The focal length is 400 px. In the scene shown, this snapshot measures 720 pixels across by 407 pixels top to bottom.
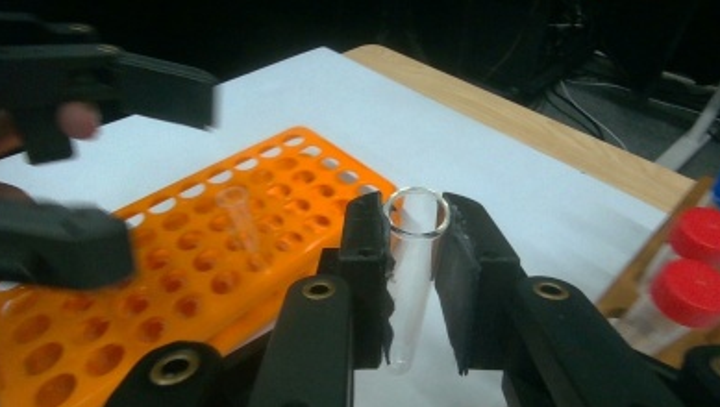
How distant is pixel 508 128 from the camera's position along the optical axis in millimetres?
461

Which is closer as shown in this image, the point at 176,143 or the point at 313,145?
the point at 313,145

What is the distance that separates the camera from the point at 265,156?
351 mm

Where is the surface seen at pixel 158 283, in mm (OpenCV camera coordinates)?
(-116, 47, 235)

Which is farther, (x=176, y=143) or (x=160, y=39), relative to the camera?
(x=160, y=39)

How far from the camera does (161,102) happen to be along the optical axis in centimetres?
17.7

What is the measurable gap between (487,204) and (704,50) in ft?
6.323

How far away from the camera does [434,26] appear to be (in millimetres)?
1507

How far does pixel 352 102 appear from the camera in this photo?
47.3 centimetres

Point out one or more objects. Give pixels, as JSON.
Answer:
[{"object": "clear uncapped tube", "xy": [409, 271]}]

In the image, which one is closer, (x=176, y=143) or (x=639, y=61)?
(x=176, y=143)

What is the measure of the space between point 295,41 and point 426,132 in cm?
105.3

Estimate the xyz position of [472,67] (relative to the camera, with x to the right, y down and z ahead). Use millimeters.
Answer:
(436, -524, 1539)

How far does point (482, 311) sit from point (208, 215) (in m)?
0.236

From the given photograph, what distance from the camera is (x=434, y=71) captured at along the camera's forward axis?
0.572m

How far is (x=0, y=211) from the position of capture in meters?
0.101

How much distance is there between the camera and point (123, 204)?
0.357 m

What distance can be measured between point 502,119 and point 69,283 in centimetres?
46.1
